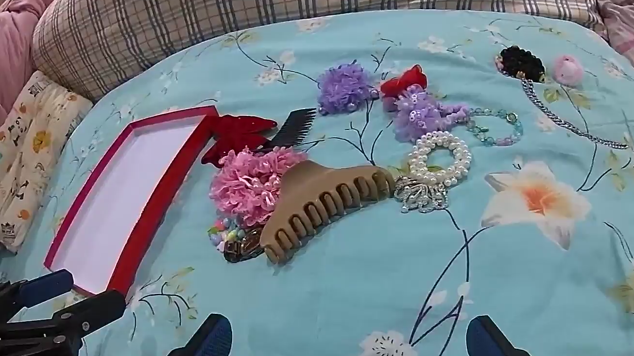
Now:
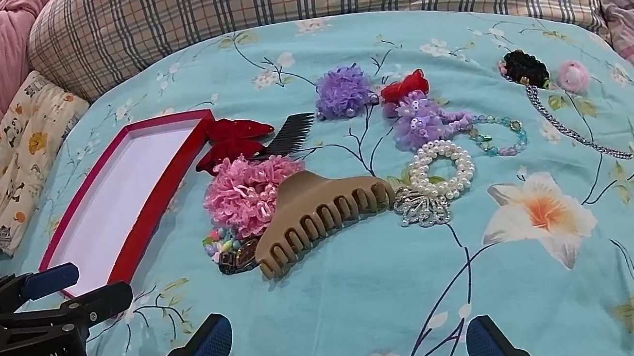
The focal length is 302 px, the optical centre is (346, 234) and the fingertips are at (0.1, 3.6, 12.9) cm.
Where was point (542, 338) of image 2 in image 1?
[539, 318]
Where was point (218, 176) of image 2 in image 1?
[223, 167]
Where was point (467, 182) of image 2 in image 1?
[465, 170]
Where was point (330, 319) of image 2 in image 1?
[331, 300]
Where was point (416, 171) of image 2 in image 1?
[415, 160]
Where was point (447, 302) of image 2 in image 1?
[446, 281]
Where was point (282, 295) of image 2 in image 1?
[285, 278]
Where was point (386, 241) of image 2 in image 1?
[386, 226]
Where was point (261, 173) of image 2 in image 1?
[265, 164]
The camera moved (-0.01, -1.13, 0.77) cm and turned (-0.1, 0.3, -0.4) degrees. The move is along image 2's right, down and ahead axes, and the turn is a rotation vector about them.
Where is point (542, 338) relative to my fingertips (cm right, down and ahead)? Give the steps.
Same point in image 1: (539, 318)
Lens distortion: too large to triangulate
Depth ≈ 14.2 cm
Right of the camera ≈ 11.5 cm
Down from the camera ≈ 6.1 cm
Offset = (right, down, depth) - fingertips = (11.5, 6.1, 14.2) - (0.1, 3.6, 12.9) = (11.4, 2.5, 1.3) cm
Between the fingers? no
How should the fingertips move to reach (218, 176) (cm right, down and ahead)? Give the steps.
Same point in image 1: (223, 167)
Lens distortion: small
Without the rotation = (223, 167) rotated by (0.1, -0.3, 0.4) degrees = (222, 165)
Shift in y = 165 - 176 = -11 px
Pixels from centre = 165 - 234 = -69 px
Depth = (focal length × move down - pixels from centre × move ahead) / shift = (302 × (-1.13) - (-69) × 0.77) / (-11) = (-341.26 - (-53.13)) / (-11) = -288.13 / (-11) = 26.2 cm
Right of the camera ≈ -12.0 cm
Down from the camera ≈ -5.5 cm
Offset = (right, down, depth) - fingertips = (-12.0, -5.5, 26.2) - (0.1, 3.6, 12.9) = (-12.1, -9.1, 13.3) cm
Between the fingers? no
